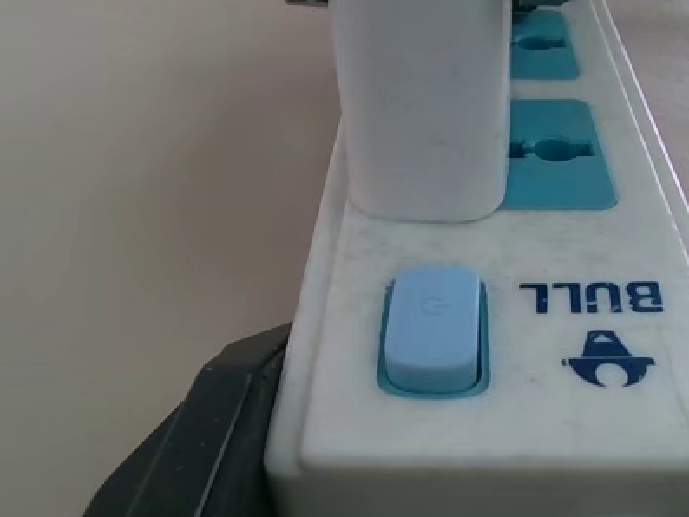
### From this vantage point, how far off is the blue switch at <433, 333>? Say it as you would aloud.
eight centimetres

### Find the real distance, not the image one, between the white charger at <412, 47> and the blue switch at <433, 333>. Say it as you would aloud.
four centimetres

